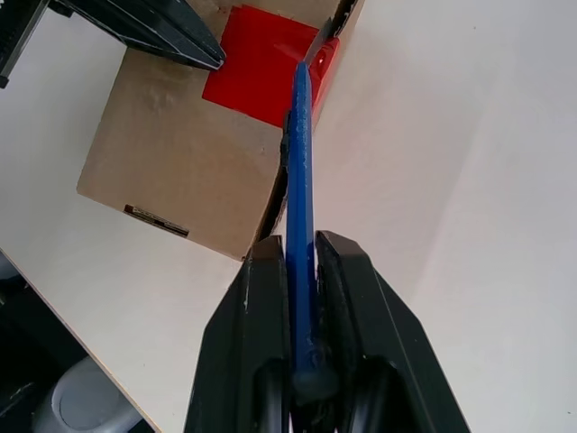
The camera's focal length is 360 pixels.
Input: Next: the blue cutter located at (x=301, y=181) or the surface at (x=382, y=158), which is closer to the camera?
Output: Going with the blue cutter located at (x=301, y=181).
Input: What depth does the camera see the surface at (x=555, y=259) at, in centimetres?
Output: The depth is 20.1 centimetres.
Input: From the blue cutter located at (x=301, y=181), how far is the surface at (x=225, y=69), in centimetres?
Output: Somewhere around 7.9 centimetres.
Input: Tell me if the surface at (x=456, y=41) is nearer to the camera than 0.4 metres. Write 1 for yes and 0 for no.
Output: 1
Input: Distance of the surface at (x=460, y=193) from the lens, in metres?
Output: Depth: 0.209 metres.
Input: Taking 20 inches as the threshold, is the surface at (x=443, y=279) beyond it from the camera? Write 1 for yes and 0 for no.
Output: 0
